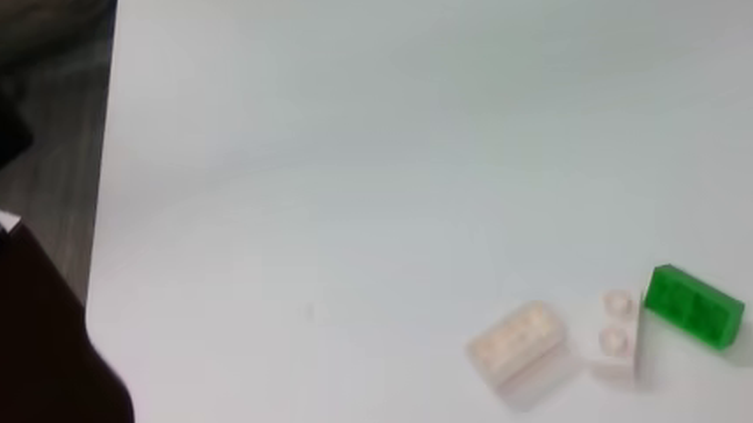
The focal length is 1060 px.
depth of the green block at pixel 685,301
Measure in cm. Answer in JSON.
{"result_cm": 36.8}
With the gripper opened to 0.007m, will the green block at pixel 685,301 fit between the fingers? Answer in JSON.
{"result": false}
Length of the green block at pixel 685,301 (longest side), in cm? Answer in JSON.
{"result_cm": 3.4}
